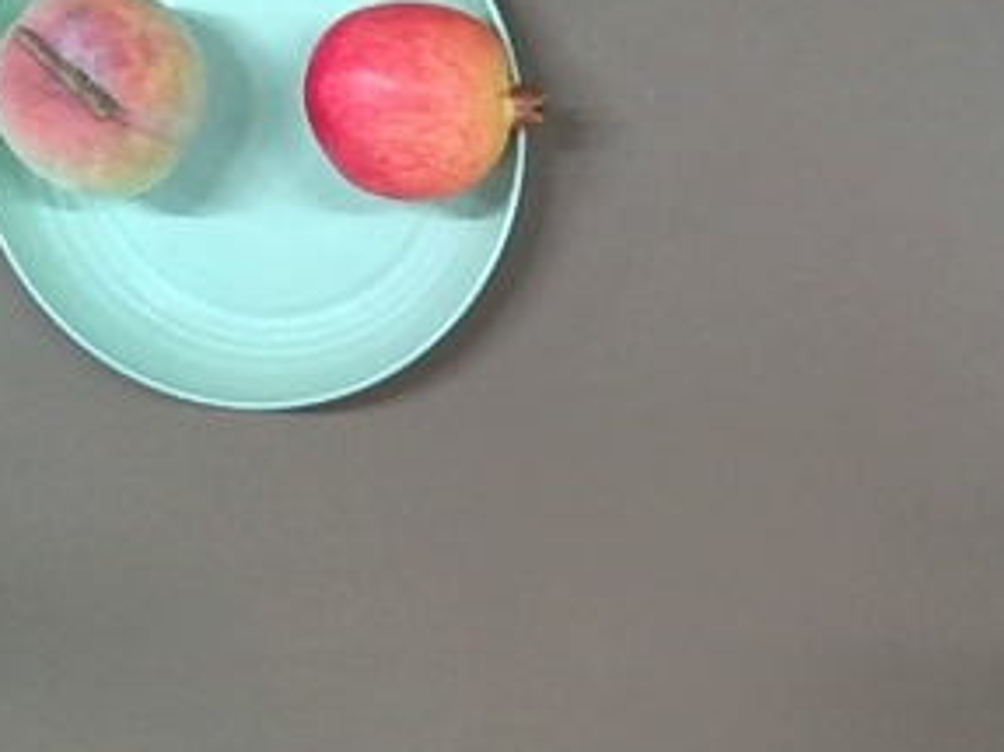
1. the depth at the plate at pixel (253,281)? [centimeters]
Depth: 57.4 cm.
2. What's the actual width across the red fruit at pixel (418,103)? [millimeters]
About 79 mm across.
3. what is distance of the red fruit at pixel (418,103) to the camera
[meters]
Looks like 0.491 m.
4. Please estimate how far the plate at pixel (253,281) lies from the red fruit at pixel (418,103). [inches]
Close to 5.2 in.
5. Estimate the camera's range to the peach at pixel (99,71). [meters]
Roughly 0.506 m.
